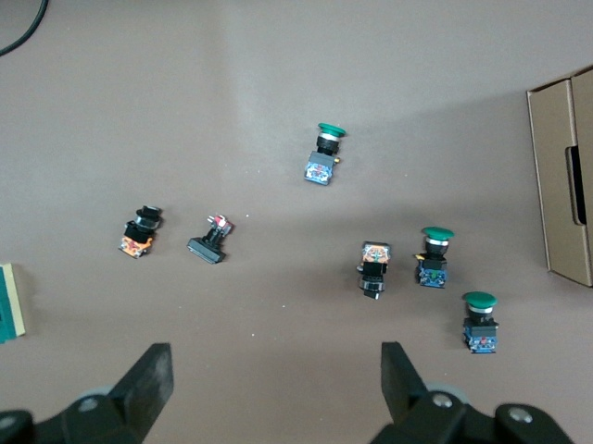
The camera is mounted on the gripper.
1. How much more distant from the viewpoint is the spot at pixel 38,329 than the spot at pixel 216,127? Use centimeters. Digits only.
7.9
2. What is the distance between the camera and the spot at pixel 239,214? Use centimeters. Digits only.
52.4
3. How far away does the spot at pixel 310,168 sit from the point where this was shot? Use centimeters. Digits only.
47.9
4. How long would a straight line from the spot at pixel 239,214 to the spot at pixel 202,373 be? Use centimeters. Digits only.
26.3
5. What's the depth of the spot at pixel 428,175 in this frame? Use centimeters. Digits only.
48.6
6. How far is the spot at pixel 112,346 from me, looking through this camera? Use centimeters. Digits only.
57.8
